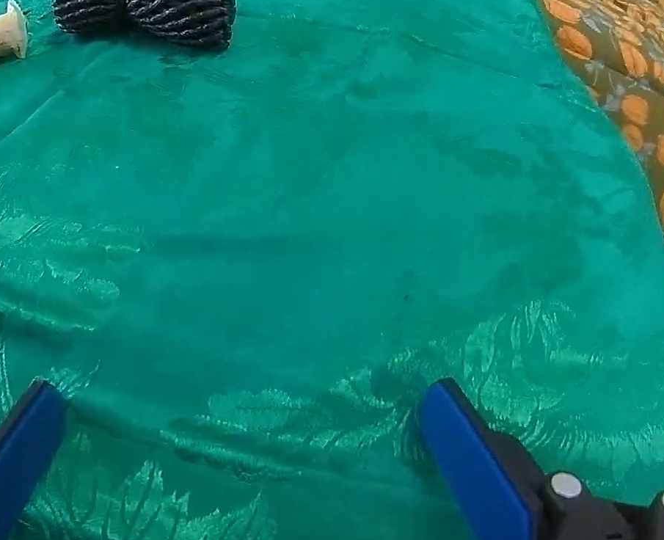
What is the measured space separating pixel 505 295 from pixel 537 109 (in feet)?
0.469

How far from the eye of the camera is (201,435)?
101 millimetres

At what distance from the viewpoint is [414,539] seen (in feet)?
0.306

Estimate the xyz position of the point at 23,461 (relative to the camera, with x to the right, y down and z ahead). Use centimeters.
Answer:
(-6.3, 4.2, 7.3)

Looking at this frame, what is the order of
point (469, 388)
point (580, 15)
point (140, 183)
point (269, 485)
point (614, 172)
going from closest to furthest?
point (269, 485) < point (469, 388) < point (140, 183) < point (614, 172) < point (580, 15)

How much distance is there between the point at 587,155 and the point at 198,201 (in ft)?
0.635

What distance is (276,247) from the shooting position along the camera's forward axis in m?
0.140

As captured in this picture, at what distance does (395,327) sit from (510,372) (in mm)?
38

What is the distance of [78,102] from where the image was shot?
7.03 inches

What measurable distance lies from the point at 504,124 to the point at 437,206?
0.085 metres

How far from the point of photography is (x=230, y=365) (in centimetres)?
11.3

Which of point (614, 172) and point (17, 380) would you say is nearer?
point (17, 380)

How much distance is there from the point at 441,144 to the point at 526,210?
1.86 inches

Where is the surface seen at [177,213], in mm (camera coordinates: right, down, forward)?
(-51, -19, 143)

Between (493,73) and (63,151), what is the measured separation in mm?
240

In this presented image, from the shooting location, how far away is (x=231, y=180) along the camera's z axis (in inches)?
6.17

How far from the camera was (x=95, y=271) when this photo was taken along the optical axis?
0.406 ft

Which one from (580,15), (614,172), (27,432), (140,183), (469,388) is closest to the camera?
(27,432)

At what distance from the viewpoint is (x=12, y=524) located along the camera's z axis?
2.49 inches

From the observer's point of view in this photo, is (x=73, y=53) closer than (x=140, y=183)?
No

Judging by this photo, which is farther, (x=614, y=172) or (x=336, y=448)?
(x=614, y=172)

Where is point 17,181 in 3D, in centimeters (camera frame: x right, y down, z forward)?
(-12.1, -3.5, 14.2)

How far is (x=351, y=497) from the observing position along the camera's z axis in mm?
98
